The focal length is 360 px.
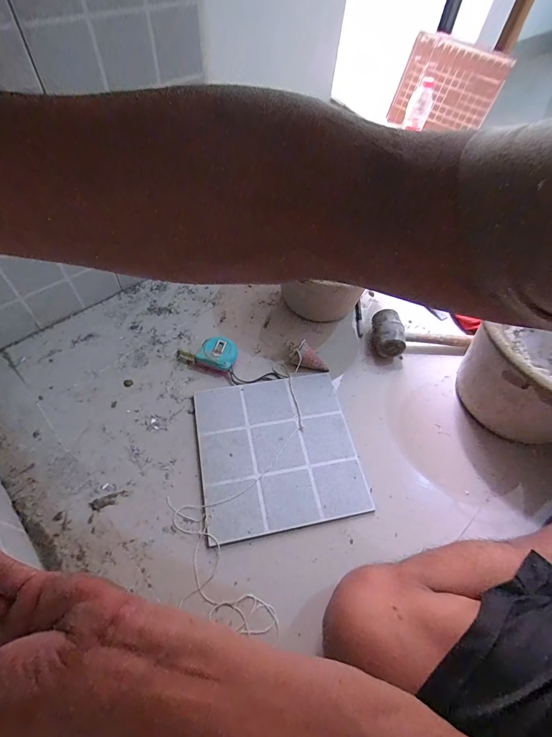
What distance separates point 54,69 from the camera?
1.513ft

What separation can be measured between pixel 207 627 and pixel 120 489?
367 mm

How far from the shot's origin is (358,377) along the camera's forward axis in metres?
0.680

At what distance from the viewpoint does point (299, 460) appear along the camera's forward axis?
0.575 meters

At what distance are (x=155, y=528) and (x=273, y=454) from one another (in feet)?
0.666

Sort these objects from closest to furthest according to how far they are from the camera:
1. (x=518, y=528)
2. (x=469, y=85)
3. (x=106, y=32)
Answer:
1. (x=106, y=32)
2. (x=518, y=528)
3. (x=469, y=85)

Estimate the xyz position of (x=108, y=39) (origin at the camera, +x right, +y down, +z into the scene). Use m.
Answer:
(-0.226, -0.444, 0.485)

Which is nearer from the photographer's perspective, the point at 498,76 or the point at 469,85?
the point at 498,76

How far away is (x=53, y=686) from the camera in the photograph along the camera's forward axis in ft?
0.610

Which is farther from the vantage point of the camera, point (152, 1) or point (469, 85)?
point (469, 85)

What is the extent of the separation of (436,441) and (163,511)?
0.464m

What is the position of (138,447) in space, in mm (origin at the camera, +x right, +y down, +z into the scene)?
(-221, 128, 579)

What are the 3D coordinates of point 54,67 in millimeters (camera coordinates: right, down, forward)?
(-284, -385, 460)

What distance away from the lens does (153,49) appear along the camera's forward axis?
52.7cm

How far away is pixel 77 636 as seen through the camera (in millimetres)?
203

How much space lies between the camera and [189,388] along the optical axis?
0.646 meters

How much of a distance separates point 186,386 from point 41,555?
0.314m

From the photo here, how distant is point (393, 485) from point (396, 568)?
0.522 ft

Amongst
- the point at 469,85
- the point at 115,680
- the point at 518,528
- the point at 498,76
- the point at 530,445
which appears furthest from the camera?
the point at 469,85

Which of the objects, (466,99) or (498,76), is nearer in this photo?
(498,76)

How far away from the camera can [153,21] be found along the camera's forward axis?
0.502 meters

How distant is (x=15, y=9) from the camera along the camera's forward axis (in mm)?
409

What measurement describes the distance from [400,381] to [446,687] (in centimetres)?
45.9
